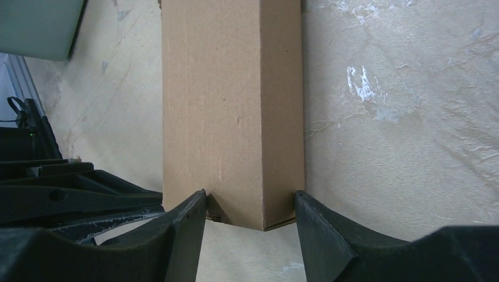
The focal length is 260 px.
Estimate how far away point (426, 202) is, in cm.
13.8
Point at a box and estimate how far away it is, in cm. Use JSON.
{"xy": [229, 106], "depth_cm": 14.4}
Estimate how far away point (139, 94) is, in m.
0.292
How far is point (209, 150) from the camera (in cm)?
15.3
